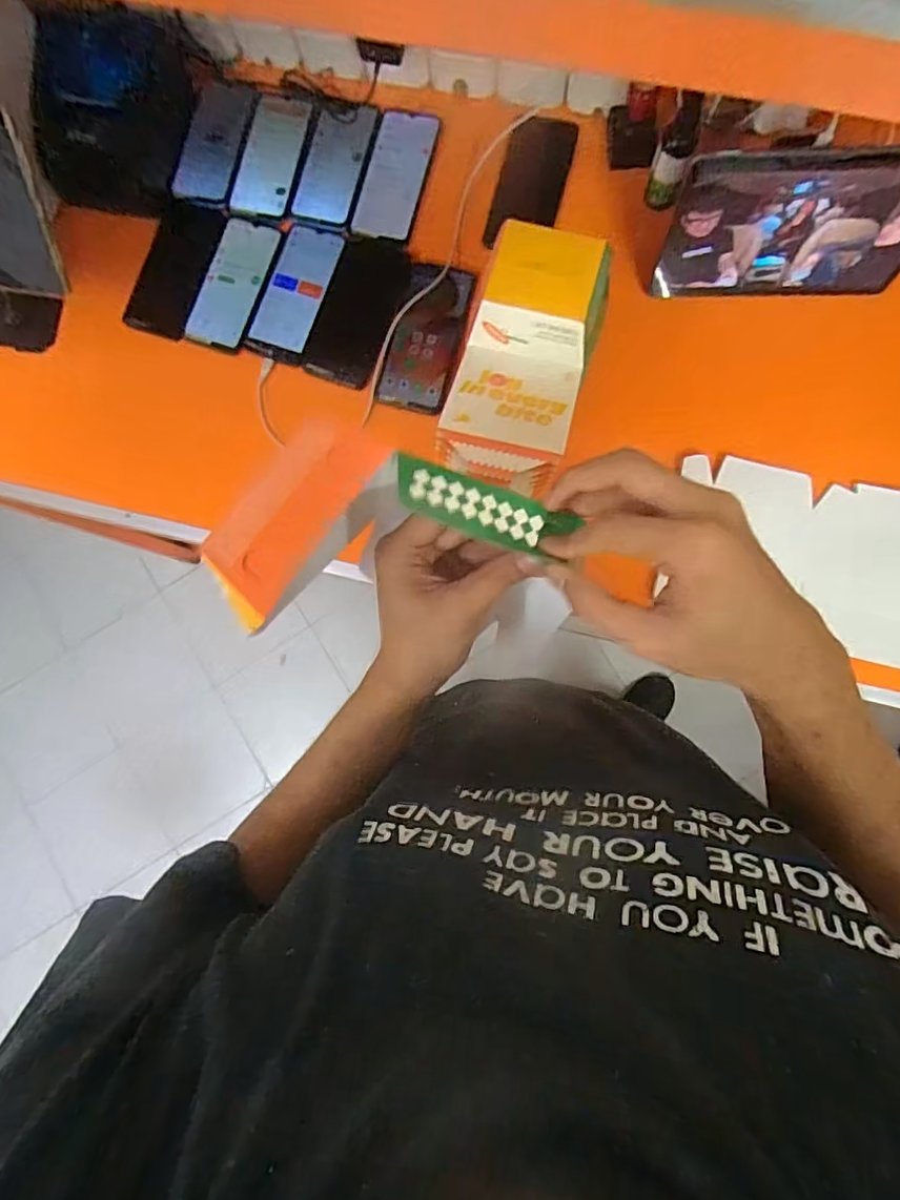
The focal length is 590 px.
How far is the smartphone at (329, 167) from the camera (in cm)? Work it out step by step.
Opposite edges: (358, 107), (322, 227)
Actual span across the line of sight: about 14.9 cm
Span in the image = sqrt((358 - 322)^2 + (227 - 107)^2) = 125 px
Distance from the camera = focal length * actual span / span in the image = 590 * 14.9 / 125 = 70.3 cm
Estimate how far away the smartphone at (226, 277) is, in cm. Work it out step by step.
Opposite edges: (258, 224), (208, 346)
Actual span across the line of sight: about 15.6 cm
Span in the image = sqrt((258 - 208)^2 + (346 - 224)^2) = 132 px
Distance from the camera = focal length * actual span / span in the image = 590 * 15.6 / 132 = 69.7 cm
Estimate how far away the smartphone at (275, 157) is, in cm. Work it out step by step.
Opposite edges: (288, 97), (253, 218)
Actual span across the line of sight: about 15.1 cm
Span in the image = sqrt((288 - 253)^2 + (218 - 97)^2) = 126 px
Distance from the camera = focal length * actual span / span in the image = 590 * 15.1 / 126 = 70.7 cm
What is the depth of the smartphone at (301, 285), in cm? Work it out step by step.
Opposite edges: (322, 230), (271, 357)
Actual span across the line of sight: about 16.0 cm
Span in the image = sqrt((322 - 271)^2 + (357 - 230)^2) = 137 px
Distance from the camera = focal length * actual span / span in the image = 590 * 16.0 / 137 = 68.9 cm
